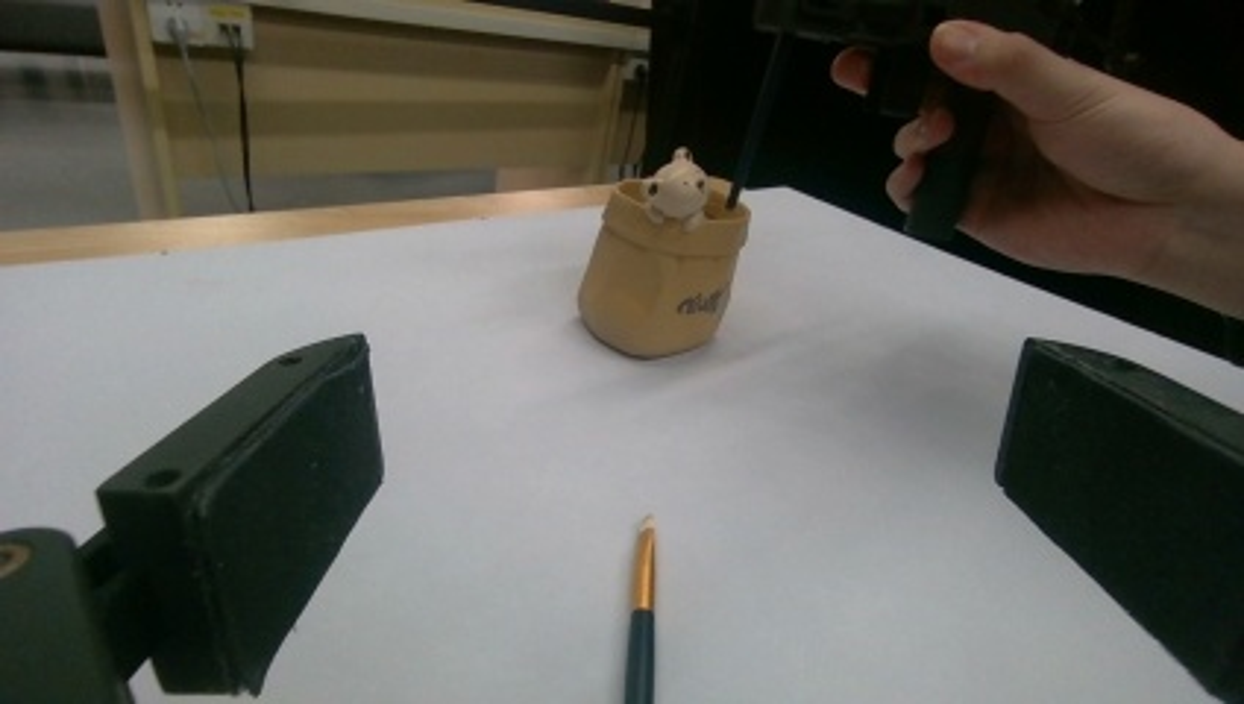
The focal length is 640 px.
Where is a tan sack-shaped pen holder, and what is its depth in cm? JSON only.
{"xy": [655, 291], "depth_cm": 31.8}
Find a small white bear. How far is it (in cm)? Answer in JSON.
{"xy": [676, 189], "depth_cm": 28.9}
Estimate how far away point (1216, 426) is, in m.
0.068
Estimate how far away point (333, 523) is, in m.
0.079
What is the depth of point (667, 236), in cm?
30.5
